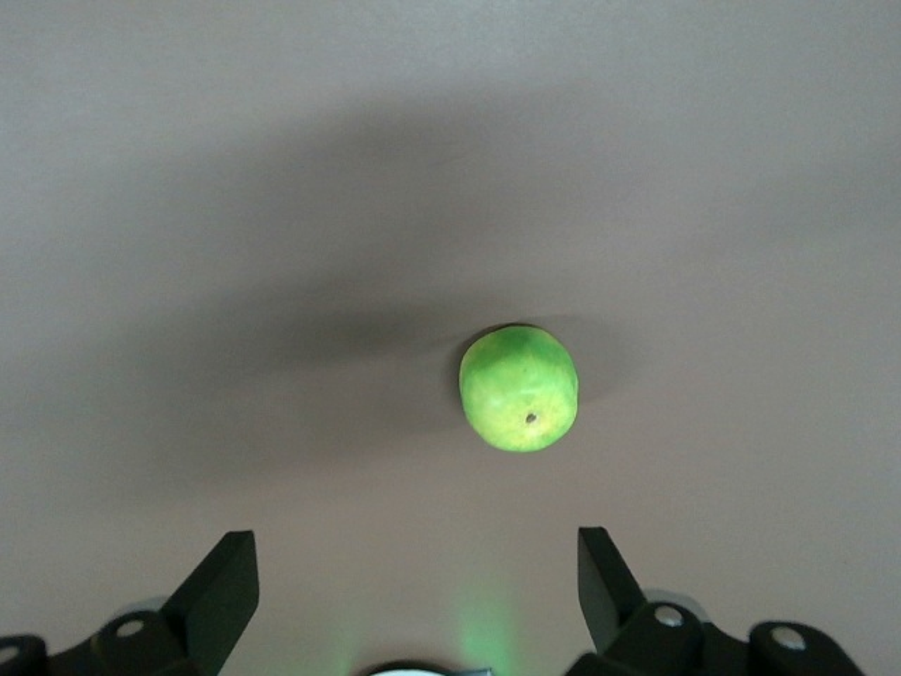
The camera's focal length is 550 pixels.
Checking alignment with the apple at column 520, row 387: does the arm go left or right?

right

